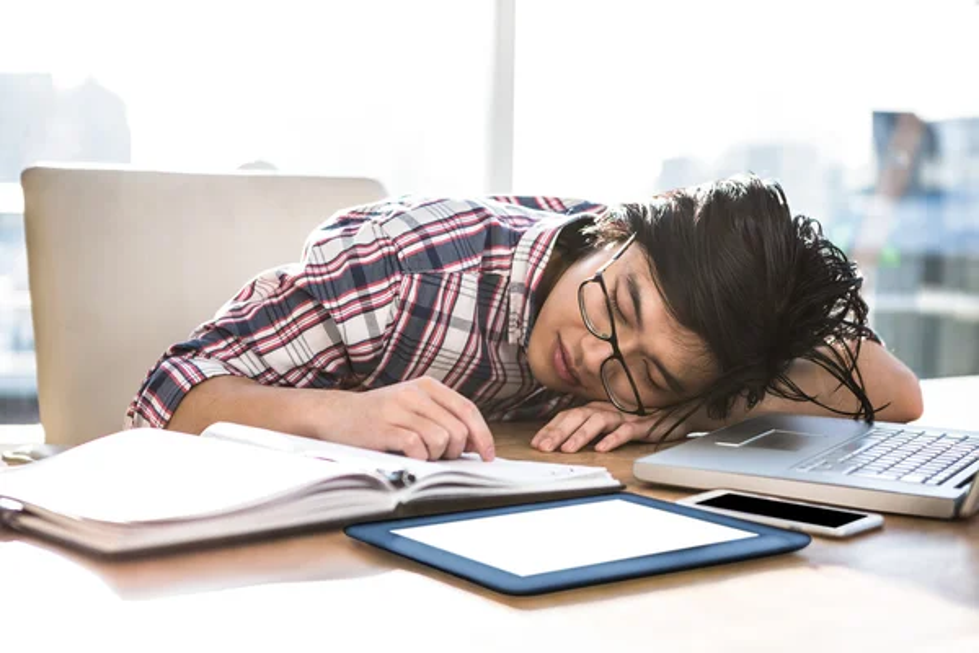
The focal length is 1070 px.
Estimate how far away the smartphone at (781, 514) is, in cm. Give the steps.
Opposite edges: (685, 497), (876, 530)
Real size across the line of sight ~ 13.2 cm
Apparent size = sqrt((876 - 685)**2 + (530 - 497)**2) = 194 px
Distance from the camera = focal length * real size / apparent size = 1070 * 13.2 / 194 = 72.8 cm
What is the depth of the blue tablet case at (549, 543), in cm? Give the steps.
Opposite edges: (348, 528), (808, 543)
Real size across the line of sight ~ 25.7 cm
Apparent size = sqrt((808 - 348)**2 + (543 - 528)**2) = 460 px
Distance from the camera = focal length * real size / apparent size = 1070 * 25.7 / 460 = 59.8 cm
